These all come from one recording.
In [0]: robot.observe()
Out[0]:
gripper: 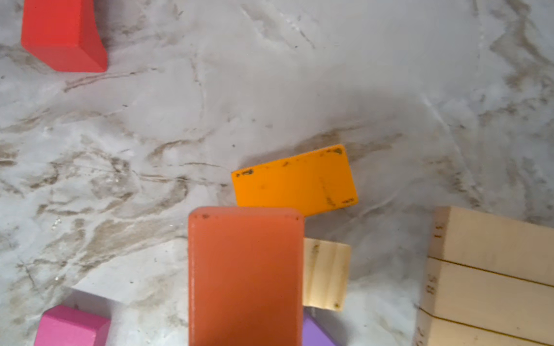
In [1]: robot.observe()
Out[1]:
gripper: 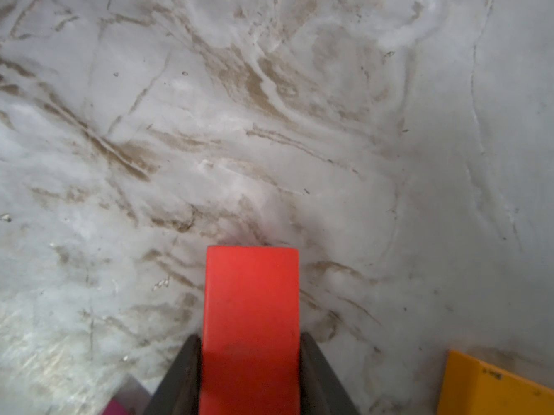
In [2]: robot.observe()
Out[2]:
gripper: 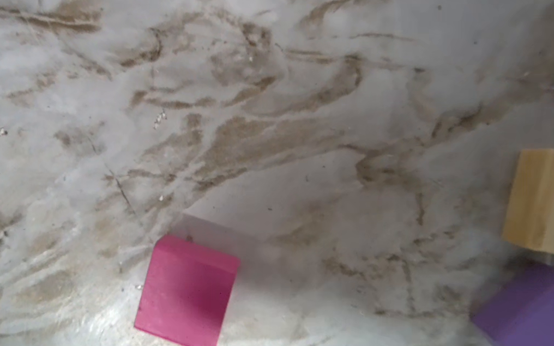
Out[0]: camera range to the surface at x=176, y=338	165 mm
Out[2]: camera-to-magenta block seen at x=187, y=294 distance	123 mm
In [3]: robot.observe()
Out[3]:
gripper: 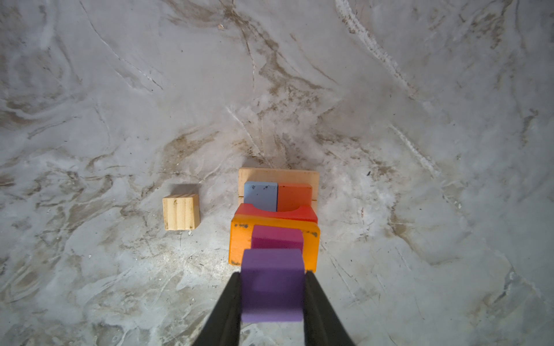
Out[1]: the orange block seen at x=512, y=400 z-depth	125 mm
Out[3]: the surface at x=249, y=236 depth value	123 mm
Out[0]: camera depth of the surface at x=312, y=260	159 mm
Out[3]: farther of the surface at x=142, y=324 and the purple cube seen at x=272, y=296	The surface at x=142, y=324
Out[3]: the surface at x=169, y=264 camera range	205 mm
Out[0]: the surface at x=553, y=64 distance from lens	191 mm
